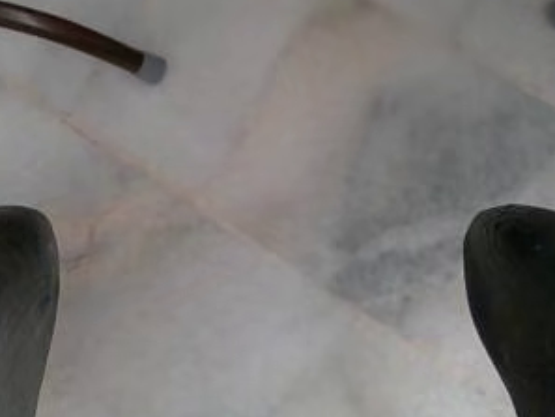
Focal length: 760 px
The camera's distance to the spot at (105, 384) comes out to 25 inches.
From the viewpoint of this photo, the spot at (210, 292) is 26 inches away.
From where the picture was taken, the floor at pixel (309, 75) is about 28 inches away.
